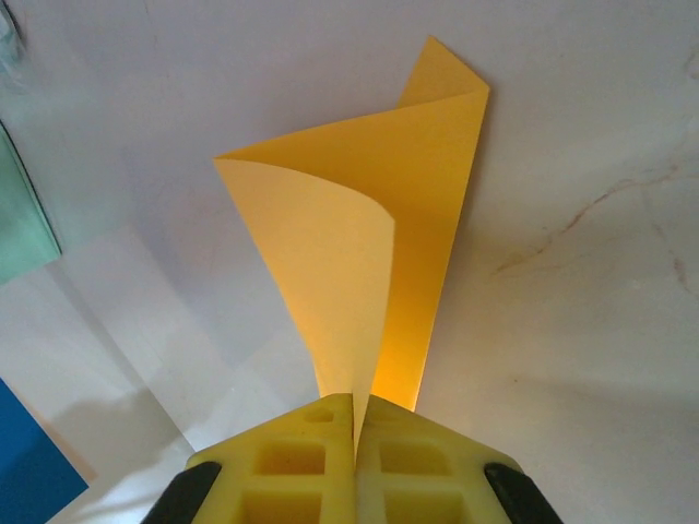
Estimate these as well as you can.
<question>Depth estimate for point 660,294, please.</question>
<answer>8.4 cm.</answer>
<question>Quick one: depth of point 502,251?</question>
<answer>10.3 cm.</answer>
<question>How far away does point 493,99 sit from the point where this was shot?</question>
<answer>8.6 cm.</answer>
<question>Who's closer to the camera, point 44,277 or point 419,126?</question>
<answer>Point 419,126.</answer>
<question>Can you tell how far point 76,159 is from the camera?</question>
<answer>28.8 cm.</answer>
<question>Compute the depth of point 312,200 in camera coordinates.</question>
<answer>12.0 cm.</answer>
